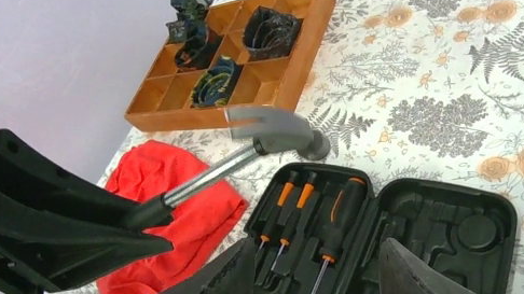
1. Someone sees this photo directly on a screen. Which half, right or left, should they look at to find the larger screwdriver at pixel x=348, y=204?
right
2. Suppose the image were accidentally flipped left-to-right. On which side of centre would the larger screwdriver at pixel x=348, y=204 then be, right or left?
left
